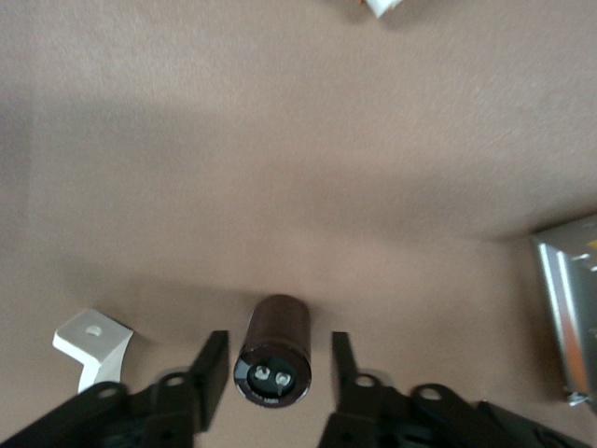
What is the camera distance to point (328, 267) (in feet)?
0.548

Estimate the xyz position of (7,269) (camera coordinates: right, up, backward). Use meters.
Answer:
(-0.142, -0.020, -0.173)

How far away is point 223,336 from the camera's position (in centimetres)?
15.5

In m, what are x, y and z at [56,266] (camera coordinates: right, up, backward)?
(-0.117, -0.018, -0.171)

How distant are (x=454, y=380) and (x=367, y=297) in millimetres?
65

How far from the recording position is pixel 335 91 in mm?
145

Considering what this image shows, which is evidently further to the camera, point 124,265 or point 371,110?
point 124,265

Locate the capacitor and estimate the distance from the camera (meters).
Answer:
[273,351], 0.133 meters

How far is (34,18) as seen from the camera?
14.2 cm

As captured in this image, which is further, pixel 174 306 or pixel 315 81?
pixel 174 306

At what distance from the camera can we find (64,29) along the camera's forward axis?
14.3cm

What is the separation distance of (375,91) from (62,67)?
12.8cm

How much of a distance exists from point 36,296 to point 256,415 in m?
0.126

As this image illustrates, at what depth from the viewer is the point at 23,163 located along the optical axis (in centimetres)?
15.8

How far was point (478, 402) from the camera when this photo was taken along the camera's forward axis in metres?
0.185

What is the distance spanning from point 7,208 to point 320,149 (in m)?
0.145

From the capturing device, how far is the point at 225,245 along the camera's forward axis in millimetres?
166

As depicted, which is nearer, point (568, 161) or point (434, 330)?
point (568, 161)
